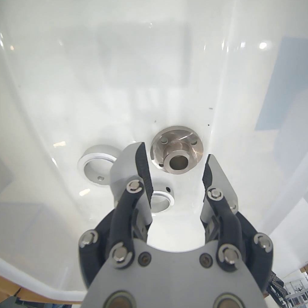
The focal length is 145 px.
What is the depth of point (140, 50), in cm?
10.5
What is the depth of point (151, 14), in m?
0.093
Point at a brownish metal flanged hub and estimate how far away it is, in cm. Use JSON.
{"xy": [176, 152], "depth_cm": 13.0}
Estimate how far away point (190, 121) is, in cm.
14.2
